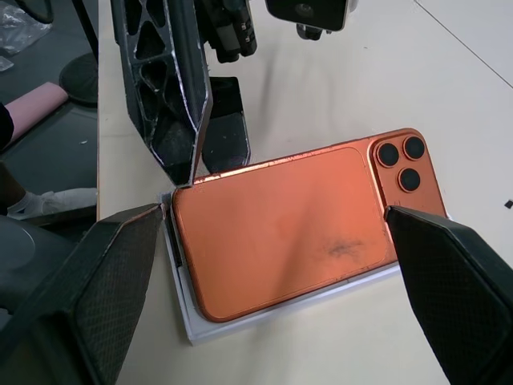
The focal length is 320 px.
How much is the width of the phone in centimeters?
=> 6.9cm
